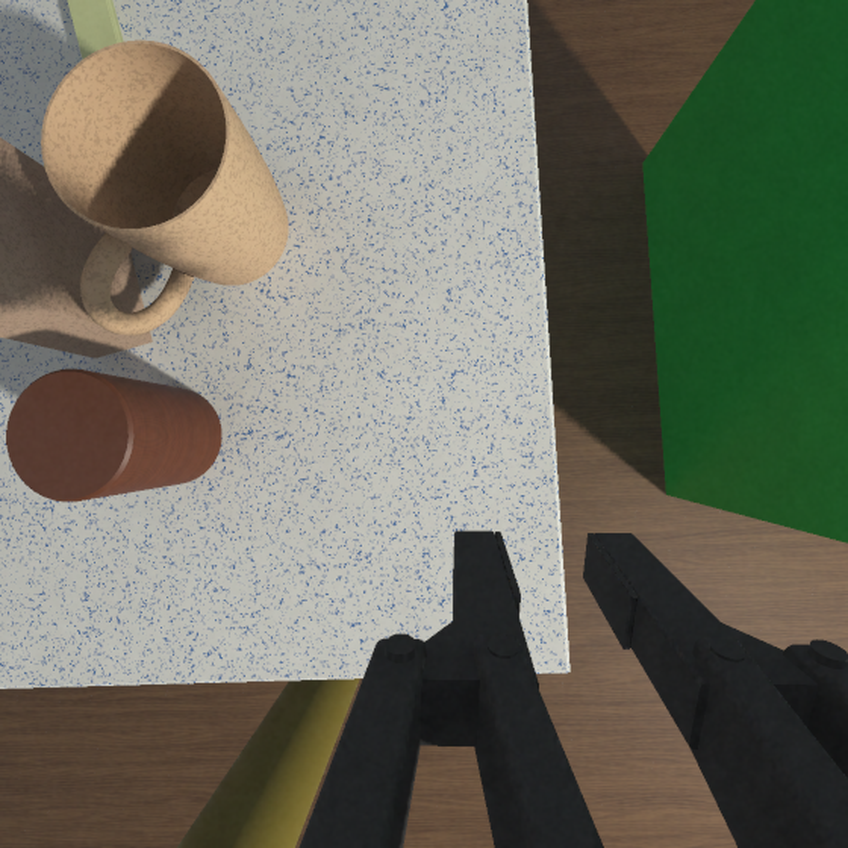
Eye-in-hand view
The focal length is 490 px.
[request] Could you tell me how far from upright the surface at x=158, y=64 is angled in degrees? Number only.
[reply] 0
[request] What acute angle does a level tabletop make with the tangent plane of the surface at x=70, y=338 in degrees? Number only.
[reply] 90
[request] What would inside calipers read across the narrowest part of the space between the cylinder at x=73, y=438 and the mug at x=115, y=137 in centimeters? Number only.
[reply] 1.9
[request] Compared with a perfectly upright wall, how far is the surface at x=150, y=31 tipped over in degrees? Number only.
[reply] 90
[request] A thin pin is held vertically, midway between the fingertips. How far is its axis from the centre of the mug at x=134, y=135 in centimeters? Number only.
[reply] 19.2
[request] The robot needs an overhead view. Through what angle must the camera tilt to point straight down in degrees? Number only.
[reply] 4
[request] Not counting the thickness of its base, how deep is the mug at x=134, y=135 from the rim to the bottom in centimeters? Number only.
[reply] 7.4
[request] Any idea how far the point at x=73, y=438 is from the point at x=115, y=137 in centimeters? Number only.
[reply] 13.0
